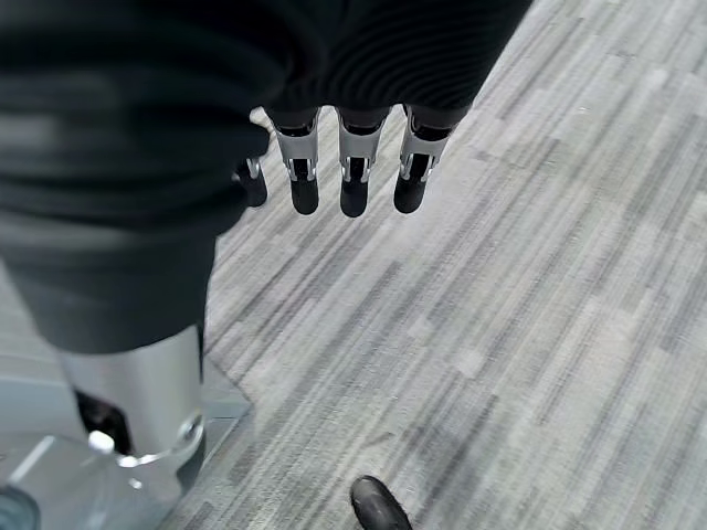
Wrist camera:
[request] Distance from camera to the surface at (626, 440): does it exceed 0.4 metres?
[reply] yes
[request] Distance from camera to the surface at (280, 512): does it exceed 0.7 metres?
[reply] no
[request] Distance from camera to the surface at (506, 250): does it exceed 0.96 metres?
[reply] no
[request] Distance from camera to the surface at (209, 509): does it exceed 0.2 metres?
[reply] yes
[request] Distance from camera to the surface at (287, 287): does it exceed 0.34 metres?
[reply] yes
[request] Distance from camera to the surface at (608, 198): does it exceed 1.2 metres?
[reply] no
